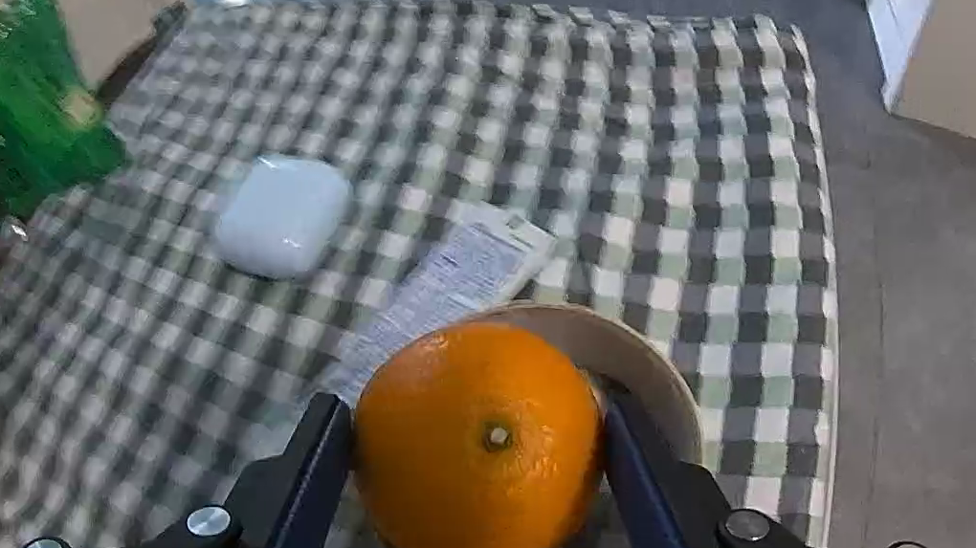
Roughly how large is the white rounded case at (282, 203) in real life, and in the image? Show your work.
Actual size ~ 4.8 cm
Edge pixels: (248, 274), (305, 159)
Apparent size = sqrt((305 - 248)**2 + (274 - 159)**2) = 128 px
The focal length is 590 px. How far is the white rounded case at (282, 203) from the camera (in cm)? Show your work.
Distance from the camera = focal length * actual size / apparent size = 590 * 4.8 / 128 = 22.1 cm
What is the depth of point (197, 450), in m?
0.172
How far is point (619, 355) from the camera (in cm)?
14.7
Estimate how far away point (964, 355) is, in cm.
60.9
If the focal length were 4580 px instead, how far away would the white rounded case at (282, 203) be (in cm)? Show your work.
Distance from the camera = focal length * actual size / apparent size = 4580 * 4.8 / 128 = 171.8 cm
